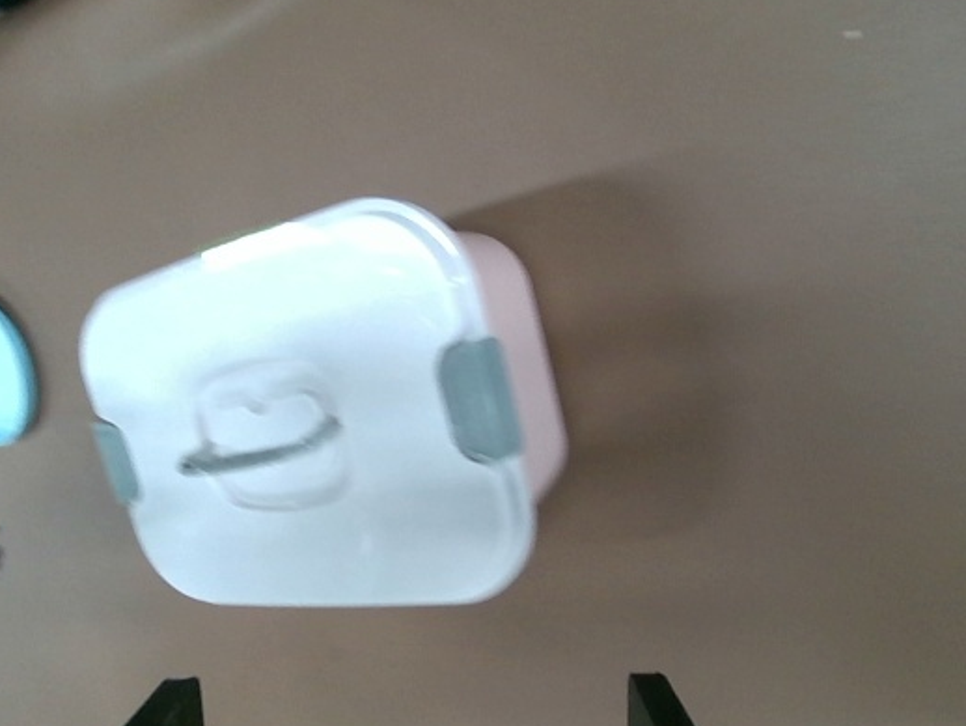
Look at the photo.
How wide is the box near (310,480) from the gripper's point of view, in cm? Approx. 24.0 centimeters.
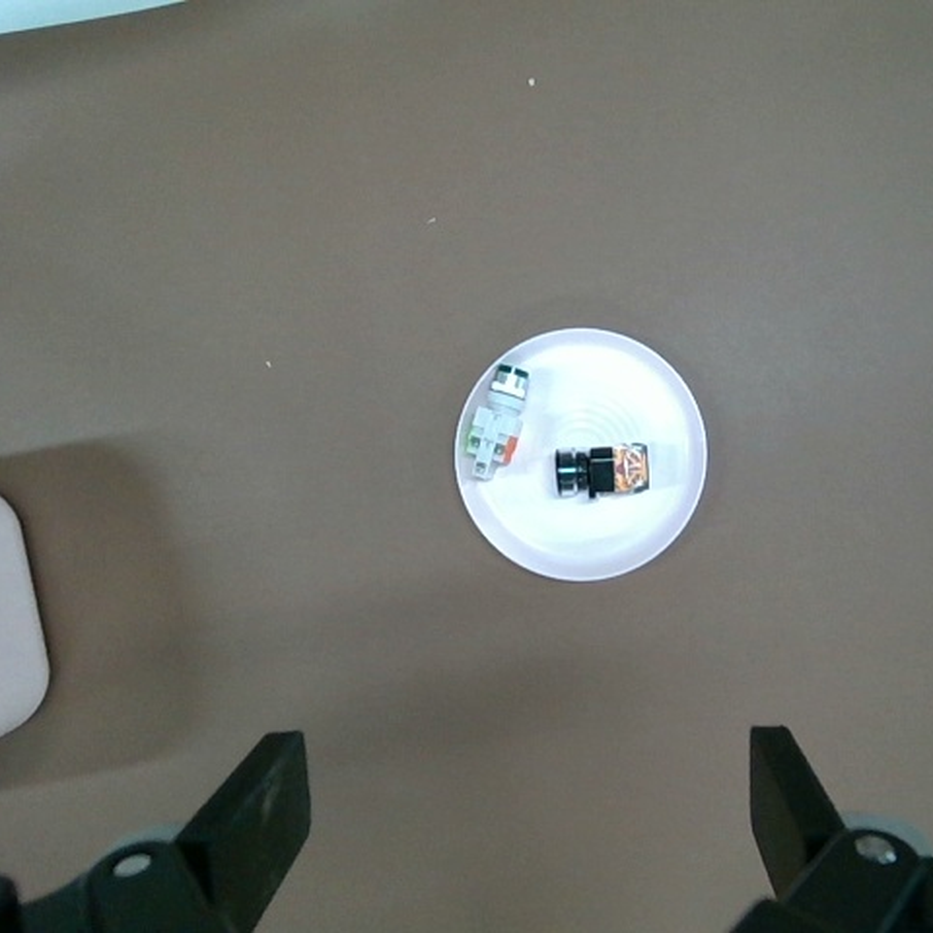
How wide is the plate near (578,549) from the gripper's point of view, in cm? Approx. 18.3 centimeters.
